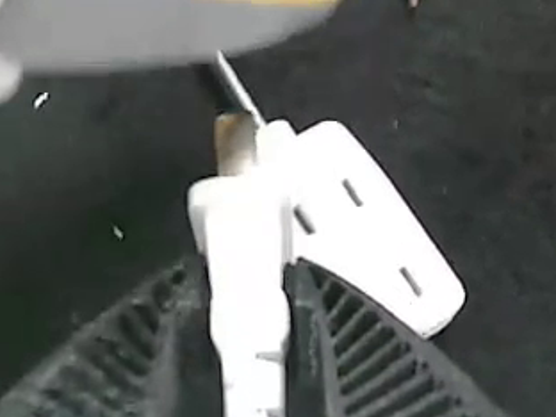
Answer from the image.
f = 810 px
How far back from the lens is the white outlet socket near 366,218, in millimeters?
Roughly 163 millimeters
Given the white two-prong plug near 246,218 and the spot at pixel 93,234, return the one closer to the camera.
The white two-prong plug near 246,218
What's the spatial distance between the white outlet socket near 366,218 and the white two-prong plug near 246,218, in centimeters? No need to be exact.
Roughly 4 centimeters
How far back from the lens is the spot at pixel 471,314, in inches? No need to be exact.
Roughly 7 inches
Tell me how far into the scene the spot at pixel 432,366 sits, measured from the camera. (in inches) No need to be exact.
Roughly 4 inches
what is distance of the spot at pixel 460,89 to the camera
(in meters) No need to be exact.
Roughly 0.19 meters
